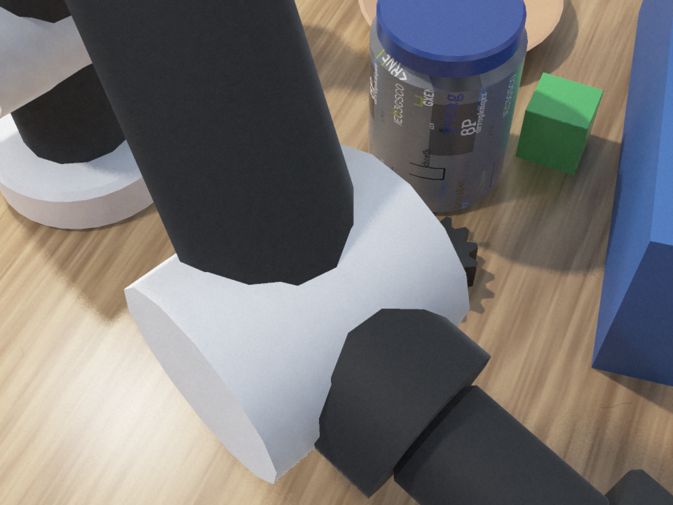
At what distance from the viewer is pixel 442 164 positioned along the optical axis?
507mm

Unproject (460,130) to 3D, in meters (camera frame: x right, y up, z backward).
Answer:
(0.067, 0.066, -0.485)

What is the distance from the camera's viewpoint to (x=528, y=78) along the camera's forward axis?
0.62 meters

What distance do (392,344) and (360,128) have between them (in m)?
0.30

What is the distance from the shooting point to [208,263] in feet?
1.03

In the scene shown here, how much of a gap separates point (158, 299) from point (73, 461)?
0.632 ft

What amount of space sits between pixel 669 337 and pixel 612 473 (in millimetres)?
75

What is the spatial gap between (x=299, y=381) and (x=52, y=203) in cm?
27.4

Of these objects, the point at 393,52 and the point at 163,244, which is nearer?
the point at 393,52

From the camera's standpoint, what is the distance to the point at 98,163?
0.53m

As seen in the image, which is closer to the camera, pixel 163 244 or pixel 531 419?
pixel 531 419

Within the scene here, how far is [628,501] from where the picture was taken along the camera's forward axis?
0.32 metres

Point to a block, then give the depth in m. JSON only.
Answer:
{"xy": [558, 123], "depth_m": 0.537}

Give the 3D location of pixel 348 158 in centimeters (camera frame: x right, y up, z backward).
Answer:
(0.5, 3.7, -34.9)

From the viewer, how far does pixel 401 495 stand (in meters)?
0.45

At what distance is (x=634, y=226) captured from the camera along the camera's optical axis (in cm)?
44.6

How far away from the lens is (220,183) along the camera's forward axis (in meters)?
0.29

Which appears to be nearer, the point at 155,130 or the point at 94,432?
the point at 155,130
